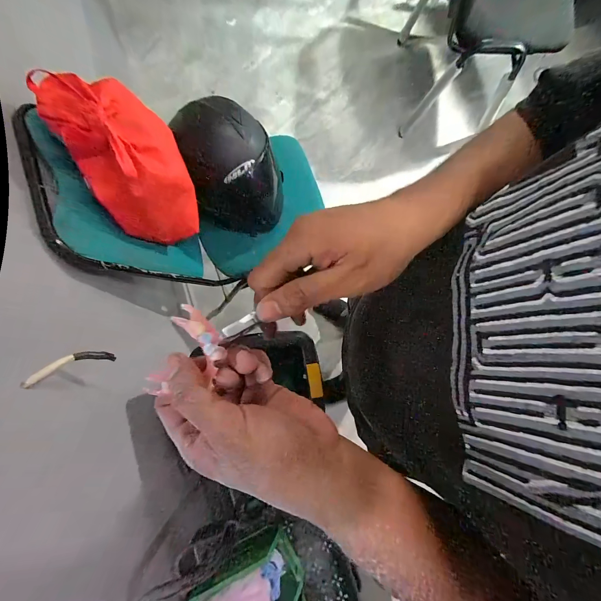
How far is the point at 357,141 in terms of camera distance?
4.860 feet

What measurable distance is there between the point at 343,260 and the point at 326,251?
1.2cm

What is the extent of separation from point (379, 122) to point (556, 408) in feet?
5.469

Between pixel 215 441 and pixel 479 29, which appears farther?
pixel 479 29

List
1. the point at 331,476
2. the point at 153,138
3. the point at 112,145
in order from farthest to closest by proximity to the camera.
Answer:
the point at 153,138, the point at 112,145, the point at 331,476

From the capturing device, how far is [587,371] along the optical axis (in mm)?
134

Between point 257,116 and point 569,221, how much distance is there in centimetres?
165.8

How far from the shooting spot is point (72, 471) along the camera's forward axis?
22.24 inches

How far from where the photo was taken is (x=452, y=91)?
141.6 centimetres

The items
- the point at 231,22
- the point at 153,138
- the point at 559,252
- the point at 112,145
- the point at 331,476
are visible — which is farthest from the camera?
the point at 231,22

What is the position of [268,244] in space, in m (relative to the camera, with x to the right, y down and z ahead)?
(-0.104, -0.177, 0.947)

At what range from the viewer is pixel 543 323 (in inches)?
6.02

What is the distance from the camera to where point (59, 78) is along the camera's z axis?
0.471 metres

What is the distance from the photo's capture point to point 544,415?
5.61 inches

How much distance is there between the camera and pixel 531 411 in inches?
5.81

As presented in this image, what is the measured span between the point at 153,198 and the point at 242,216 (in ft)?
1.017

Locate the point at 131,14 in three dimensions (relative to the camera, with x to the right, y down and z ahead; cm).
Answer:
(-85.6, -144.4, 150.6)

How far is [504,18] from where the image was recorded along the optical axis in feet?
3.871

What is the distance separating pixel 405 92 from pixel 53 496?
2023 mm

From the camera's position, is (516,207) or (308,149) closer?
(516,207)

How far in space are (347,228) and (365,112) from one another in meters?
1.629

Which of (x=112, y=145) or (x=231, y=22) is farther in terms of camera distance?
(x=231, y=22)

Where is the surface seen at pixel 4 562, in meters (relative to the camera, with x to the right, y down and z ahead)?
(-0.443, 0.392, 0.440)
